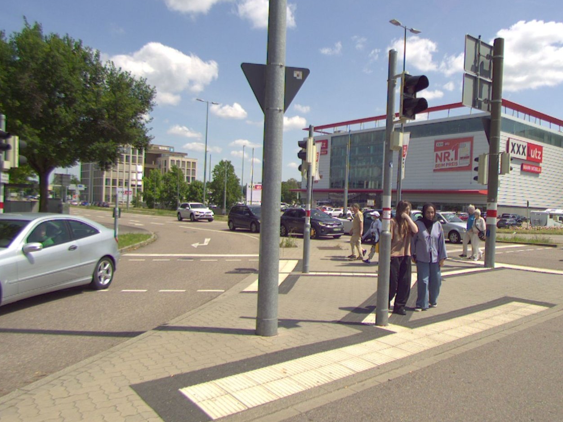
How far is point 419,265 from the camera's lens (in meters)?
6.78

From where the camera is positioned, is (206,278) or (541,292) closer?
(541,292)

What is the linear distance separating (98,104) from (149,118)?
6.35 meters

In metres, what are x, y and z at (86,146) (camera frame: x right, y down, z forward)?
(-10.36, -3.30, 24.94)

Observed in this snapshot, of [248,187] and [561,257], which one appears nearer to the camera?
[561,257]

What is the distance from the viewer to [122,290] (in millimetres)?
8402

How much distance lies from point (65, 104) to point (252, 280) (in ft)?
64.1

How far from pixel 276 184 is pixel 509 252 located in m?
13.0

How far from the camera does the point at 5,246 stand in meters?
6.70

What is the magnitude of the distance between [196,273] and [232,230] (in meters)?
16.9

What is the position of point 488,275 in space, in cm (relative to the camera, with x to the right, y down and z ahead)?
(498, 149, 1033)

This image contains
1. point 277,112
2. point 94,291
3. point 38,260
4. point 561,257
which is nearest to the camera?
point 277,112

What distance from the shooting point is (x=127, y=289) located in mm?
8606

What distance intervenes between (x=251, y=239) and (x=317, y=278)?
1165 cm

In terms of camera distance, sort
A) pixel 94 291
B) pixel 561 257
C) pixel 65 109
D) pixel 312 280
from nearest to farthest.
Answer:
pixel 94 291, pixel 312 280, pixel 561 257, pixel 65 109

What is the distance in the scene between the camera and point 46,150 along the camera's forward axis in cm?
2401

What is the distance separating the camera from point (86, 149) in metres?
24.6

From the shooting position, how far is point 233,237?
22.6 metres

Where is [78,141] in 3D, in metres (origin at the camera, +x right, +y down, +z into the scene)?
(-11.30, -3.74, 26.10)

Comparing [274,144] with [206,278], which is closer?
[274,144]

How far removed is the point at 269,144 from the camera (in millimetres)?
5207

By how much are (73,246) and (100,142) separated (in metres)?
18.1

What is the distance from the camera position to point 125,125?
27669 millimetres
